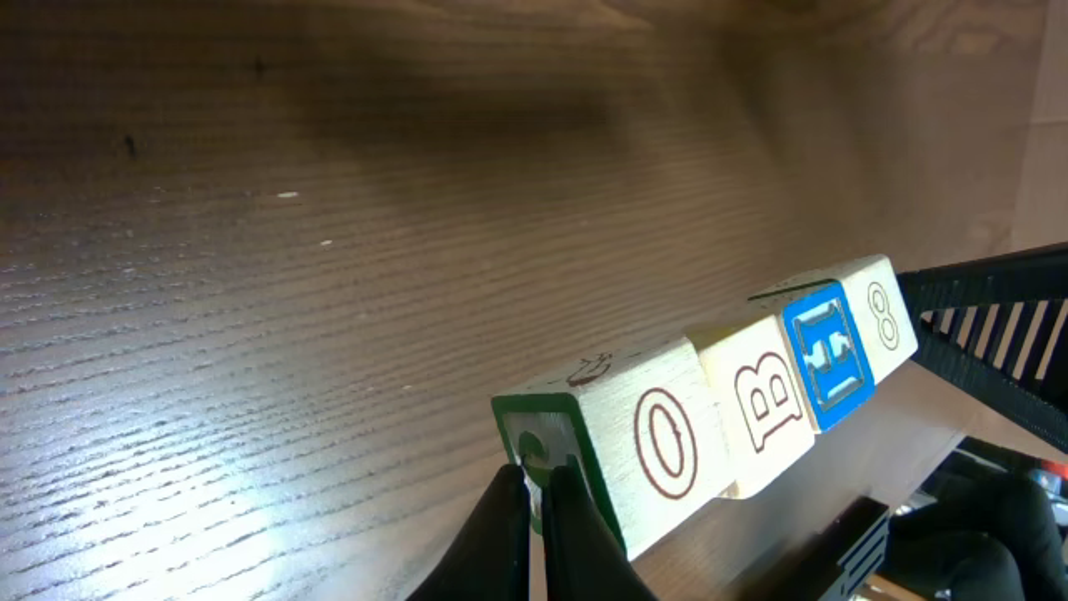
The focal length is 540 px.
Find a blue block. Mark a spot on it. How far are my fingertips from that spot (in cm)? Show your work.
Where the fingertips would meet: pixel (531, 494), depth: about 9.5 cm
Blue block: pixel (818, 316), depth: about 12.5 cm
Forward = object depth - fingertip depth = 12.5 - 9.5 = 3.0 cm
Right of the fingertips: about 6.6 cm
Down from the fingertips: about -3.0 cm
Distance = sqrt(forward^2 + right^2 + down^2) = sqrt(3.0^2 + 6.6^2 + (-3.0)^2) = 7.8 cm
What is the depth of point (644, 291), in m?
0.267
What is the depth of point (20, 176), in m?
0.125
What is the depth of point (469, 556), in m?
0.062
